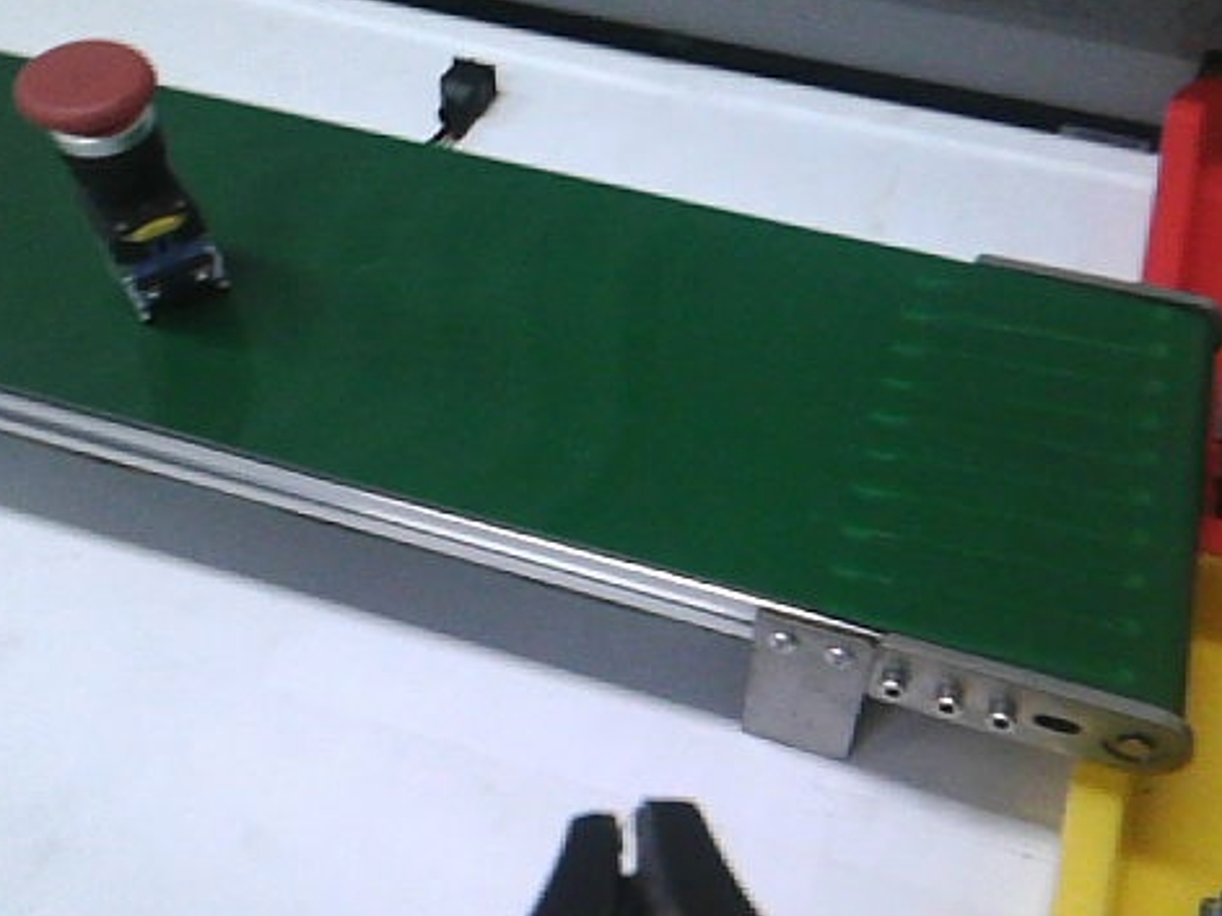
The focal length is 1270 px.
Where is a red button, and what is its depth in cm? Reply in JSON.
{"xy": [92, 89], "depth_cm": 35.7}
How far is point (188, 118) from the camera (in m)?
0.463
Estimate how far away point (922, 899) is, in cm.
36.6
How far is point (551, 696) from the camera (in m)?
0.407
